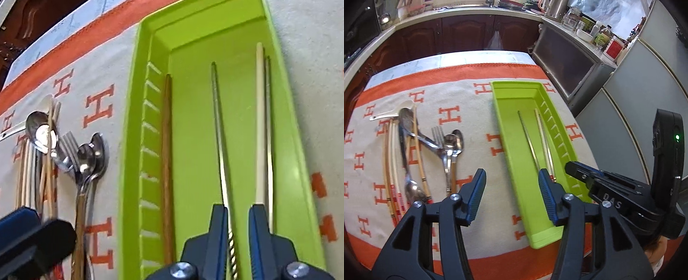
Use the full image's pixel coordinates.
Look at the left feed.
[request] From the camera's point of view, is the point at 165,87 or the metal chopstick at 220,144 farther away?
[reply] point at 165,87
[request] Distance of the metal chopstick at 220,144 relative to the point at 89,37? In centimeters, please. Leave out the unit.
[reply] 30.5
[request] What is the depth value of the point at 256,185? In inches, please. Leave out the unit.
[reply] 7.1
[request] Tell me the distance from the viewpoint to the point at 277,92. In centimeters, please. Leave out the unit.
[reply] 20.1
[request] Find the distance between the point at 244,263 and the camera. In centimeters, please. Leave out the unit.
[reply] 16.7
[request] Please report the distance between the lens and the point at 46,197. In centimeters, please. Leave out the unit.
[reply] 31.7
